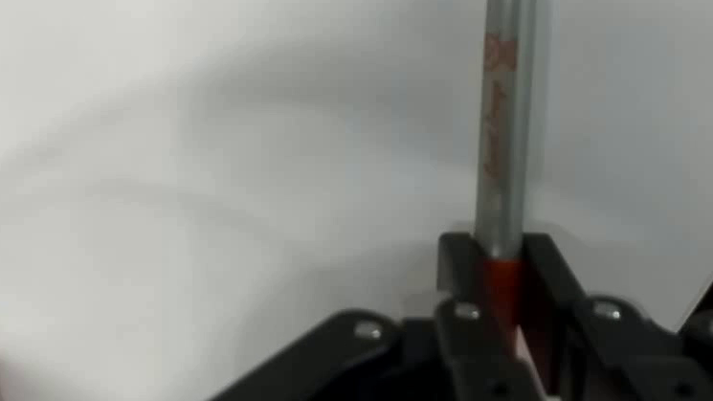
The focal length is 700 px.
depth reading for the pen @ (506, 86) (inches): 6
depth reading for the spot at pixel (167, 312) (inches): 7
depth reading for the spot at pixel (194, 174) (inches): 7
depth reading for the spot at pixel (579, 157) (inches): 7
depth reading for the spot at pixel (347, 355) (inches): 4
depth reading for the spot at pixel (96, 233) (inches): 7
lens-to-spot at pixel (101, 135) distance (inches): 7
